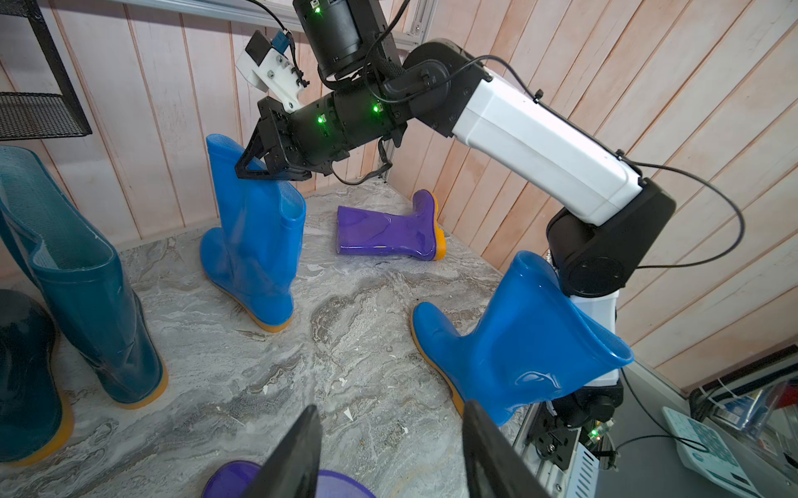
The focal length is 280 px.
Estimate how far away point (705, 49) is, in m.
0.481
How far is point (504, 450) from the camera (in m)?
0.070
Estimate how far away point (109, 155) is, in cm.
44.7
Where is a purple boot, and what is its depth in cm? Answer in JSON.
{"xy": [372, 234], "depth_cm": 66.9}
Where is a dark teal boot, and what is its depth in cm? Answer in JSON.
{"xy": [62, 253], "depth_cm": 20.4}
